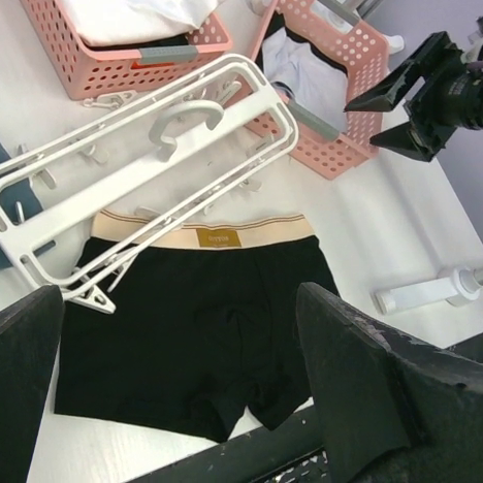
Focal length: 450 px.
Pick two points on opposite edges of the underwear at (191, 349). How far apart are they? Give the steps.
Physical size: about 22.3 cm
Edge pixels: (177, 431), (214, 226)
Size in the image = sqrt((214 - 177)^2 + (431 - 226)^2) = 208 px
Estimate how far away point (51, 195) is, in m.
0.452
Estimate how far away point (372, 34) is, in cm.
73.0
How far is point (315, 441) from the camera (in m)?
0.476
